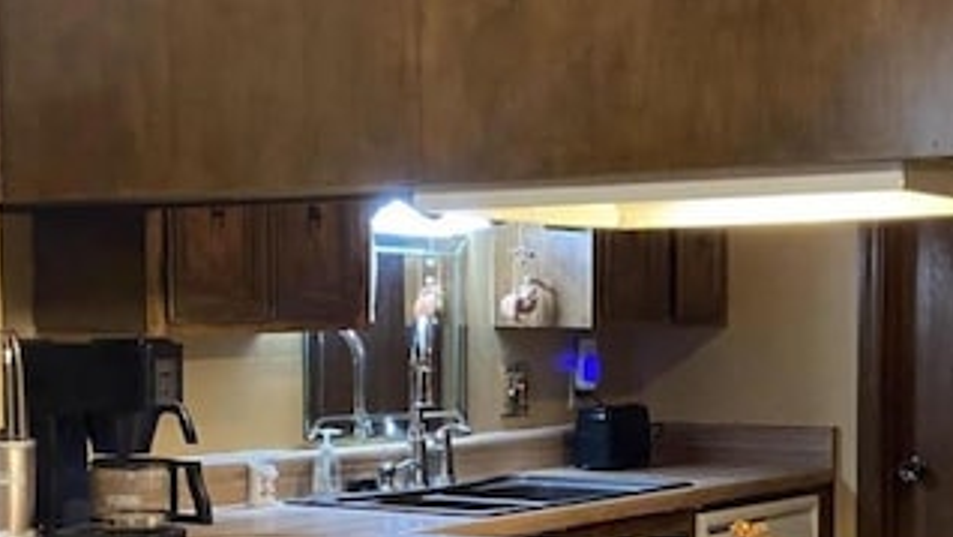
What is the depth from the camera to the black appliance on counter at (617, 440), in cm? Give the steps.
Edges: (571, 436), (652, 436)
Physical size across the line of sight ~ 22.3 cm
Size in the image = 652 - 571 = 81 px
Focal length ~ 1810 px
Depth = focal length * physical size / size in the image = 1810 * 22.3 / 81 = 498.3 cm
